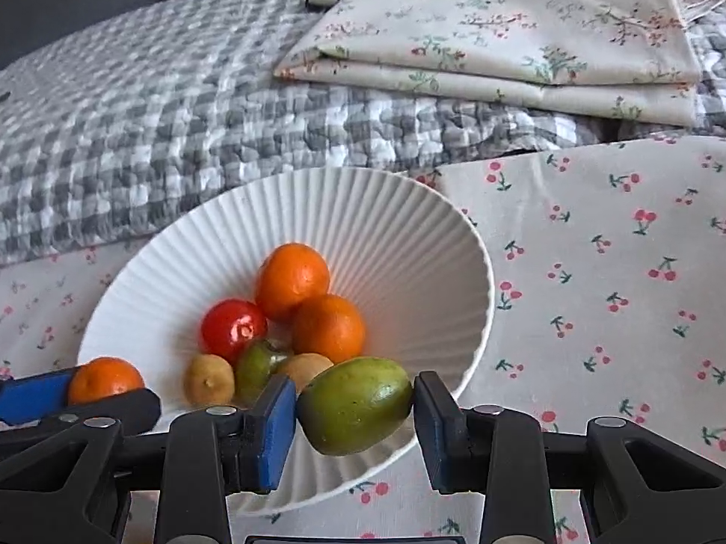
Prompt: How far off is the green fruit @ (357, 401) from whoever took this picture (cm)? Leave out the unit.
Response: 12.9

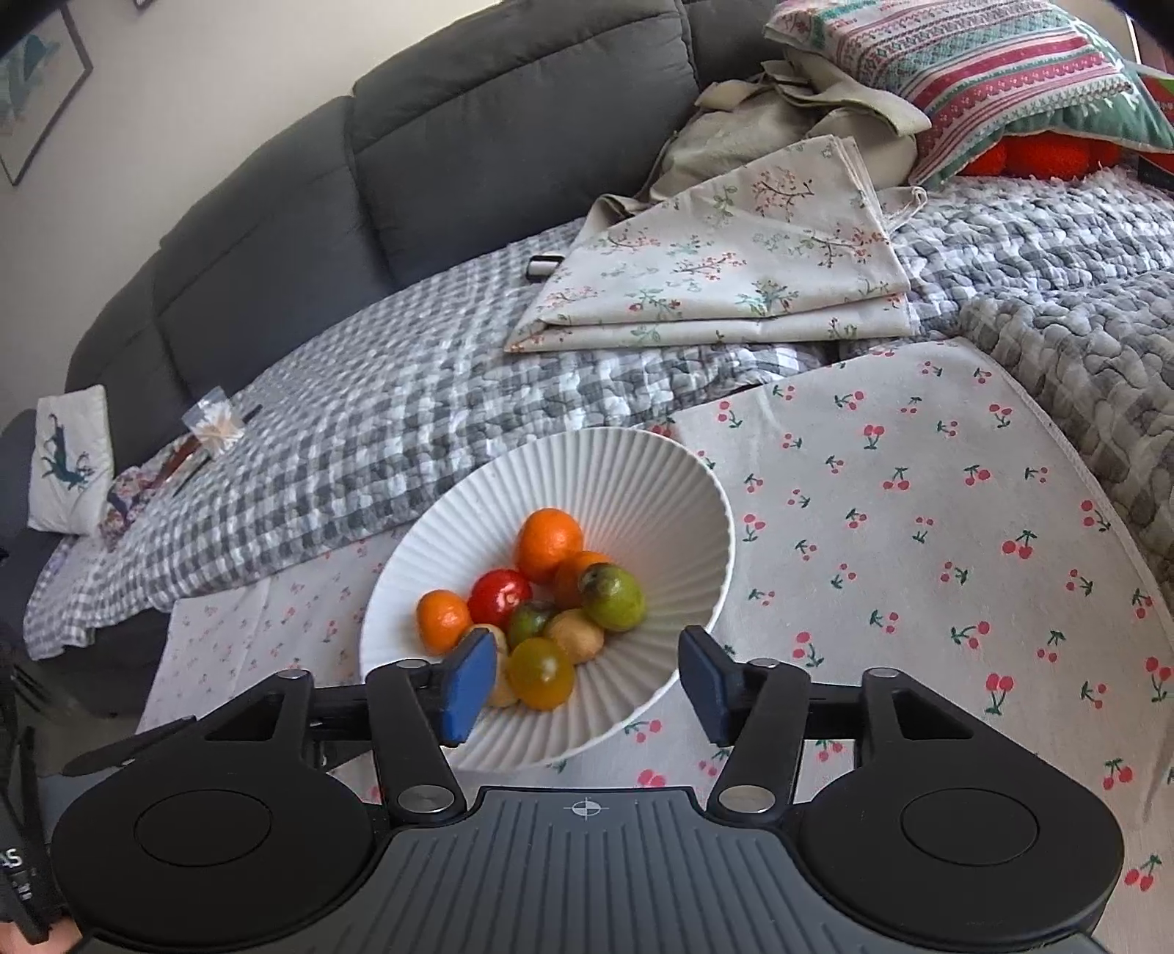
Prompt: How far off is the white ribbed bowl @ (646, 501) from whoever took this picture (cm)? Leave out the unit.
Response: 29.9

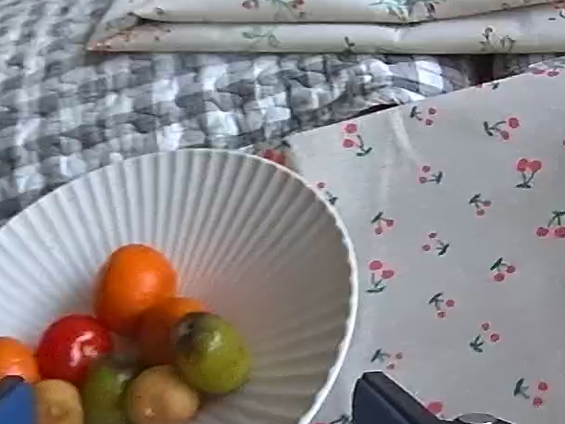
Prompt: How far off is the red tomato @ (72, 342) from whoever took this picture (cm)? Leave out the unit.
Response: 30.0

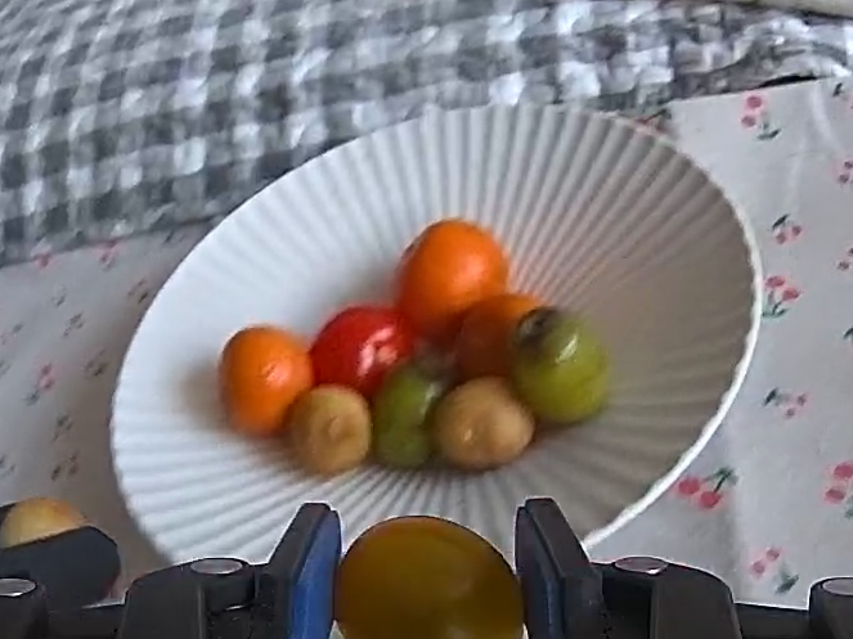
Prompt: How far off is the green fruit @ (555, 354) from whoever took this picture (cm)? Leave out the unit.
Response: 26.5

